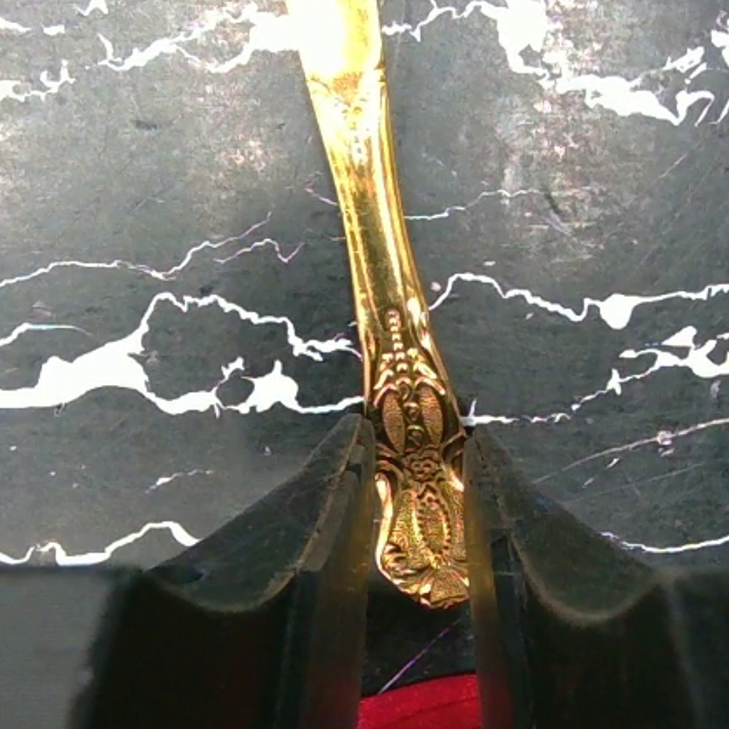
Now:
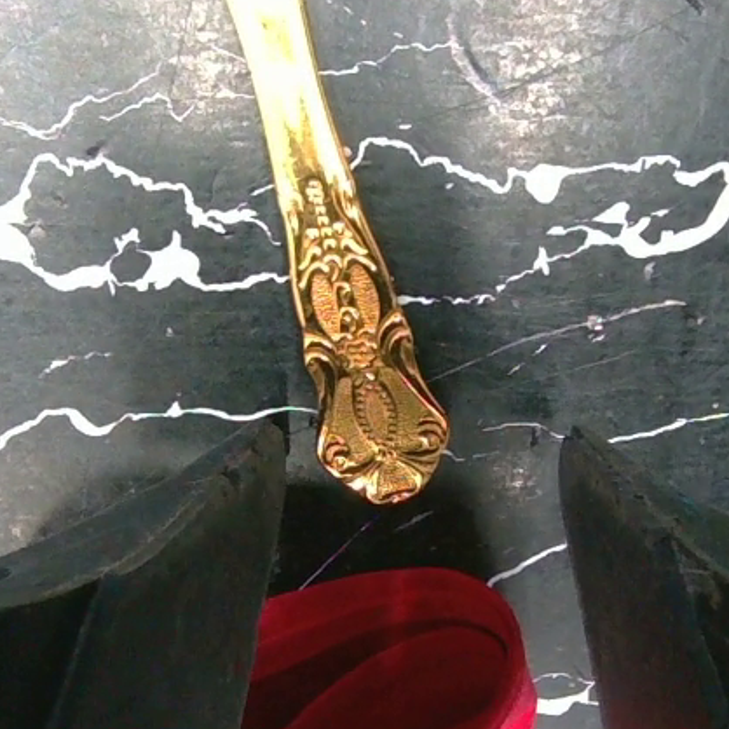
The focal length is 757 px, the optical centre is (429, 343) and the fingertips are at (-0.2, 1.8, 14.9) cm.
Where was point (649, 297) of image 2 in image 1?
[716, 413]
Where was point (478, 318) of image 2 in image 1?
[555, 435]
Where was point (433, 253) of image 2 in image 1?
[513, 376]
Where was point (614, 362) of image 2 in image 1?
[683, 474]
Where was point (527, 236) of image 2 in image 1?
[601, 359]
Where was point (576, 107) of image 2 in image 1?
[647, 242]
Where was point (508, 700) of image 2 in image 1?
out of view
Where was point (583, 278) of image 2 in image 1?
[653, 396]
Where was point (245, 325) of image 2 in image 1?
[336, 444]
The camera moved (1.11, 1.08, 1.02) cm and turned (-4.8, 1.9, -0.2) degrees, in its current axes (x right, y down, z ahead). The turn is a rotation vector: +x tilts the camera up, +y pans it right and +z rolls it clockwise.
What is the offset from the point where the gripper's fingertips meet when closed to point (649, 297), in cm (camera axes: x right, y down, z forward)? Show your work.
In image 1: (716, 413)
Lens distortion: small
Corrected for the turn = (716, 413) rotated by (4.8, -1.9, 0.2) degrees = (686, 350)
Disparity in y = 350 − 297 = 53 px
Pixels from centre = 350 − 343 = 7 px
Depth = (focal length × move down − pixels from centre × move ahead) ÷ disparity = (757 × 1.08 − 7 × 1.02) ÷ 53 = (817.56 − 7.14) ÷ 53 = 810.42 ÷ 53 = 15.3 cm
Right of the camera = (x − centre x) × depth ÷ focal length = (649 − 429) × 15.3 ÷ 757 = 4.4 cm
Down from the camera = (y − centre y) × depth ÷ focal length = (297 − 343) × 15.3 ÷ 757 = -0.9 cm
Offset = (right, down, depth) − fingertips = (4.4, -0.9, 15.3) − (-0.2, 1.8, 14.9) = (4.6, -2.7, 0.4) cm
Between the fingers? no
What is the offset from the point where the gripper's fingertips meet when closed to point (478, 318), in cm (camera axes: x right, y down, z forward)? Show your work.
In image 1: (555, 435)
Lens distortion: small
Corrected for the turn = (555, 435) rotated by (4.8, -1.9, 0.2) degrees = (528, 371)
Disparity in y = 371 − 318 = 53 px
Pixels from centre = 371 − 343 = 28 px
Depth = (focal length × move down − pixels from centre × move ahead) ÷ disparity = (757 × 1.08 − 28 × 1.02) ÷ 53 = (817.56 − 28.56) ÷ 53 = 789 ÷ 53 = 14.9 cm
Right of the camera = (x − centre x) × depth ÷ focal length = (478 − 429) × 14.9 ÷ 757 = 1.0 cm
Down from the camera = (y − centre y) × depth ÷ focal length = (318 − 343) × 14.9 ÷ 757 = -0.5 cm
Offset = (right, down, depth) − fingertips = (1.0, -0.5, 14.9) − (-0.2, 1.8, 14.9) = (1.2, -2.3, 0.0) cm
Between the fingers? no
